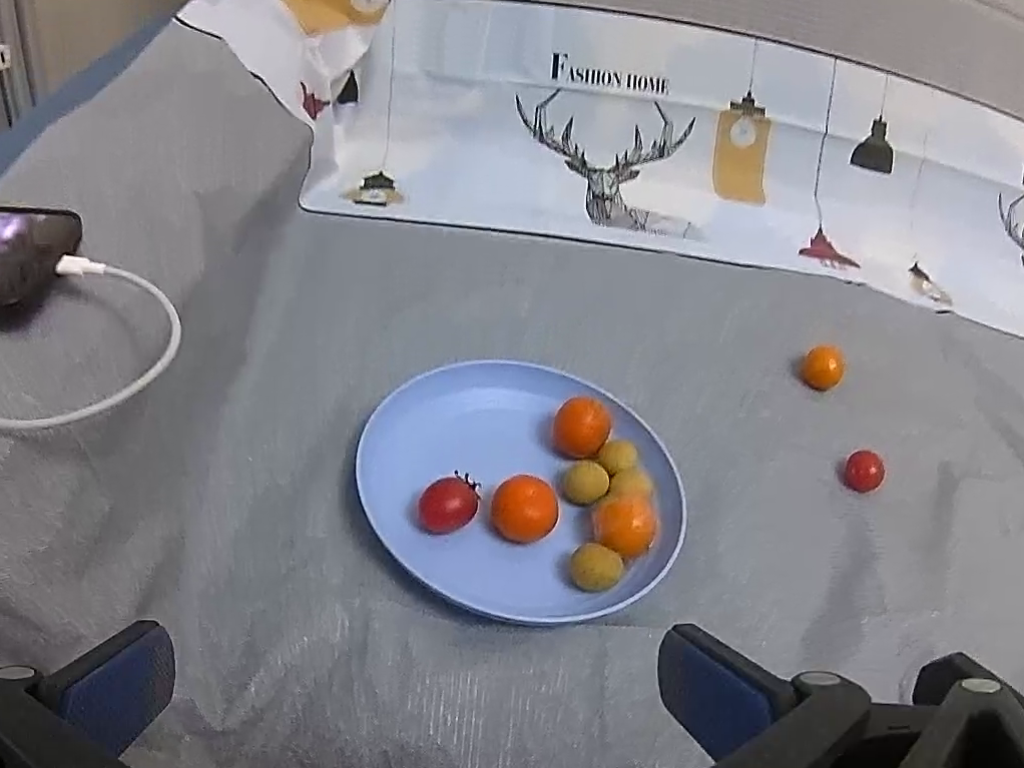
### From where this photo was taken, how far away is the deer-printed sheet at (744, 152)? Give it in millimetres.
About 702 mm.

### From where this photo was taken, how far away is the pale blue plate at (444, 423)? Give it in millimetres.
About 468 mm.

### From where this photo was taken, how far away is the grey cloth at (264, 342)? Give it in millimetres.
About 514 mm.

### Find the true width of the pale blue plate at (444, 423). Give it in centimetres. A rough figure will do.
It measures about 19 cm.

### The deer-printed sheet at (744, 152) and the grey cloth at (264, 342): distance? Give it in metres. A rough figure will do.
That's roughly 0.55 m.

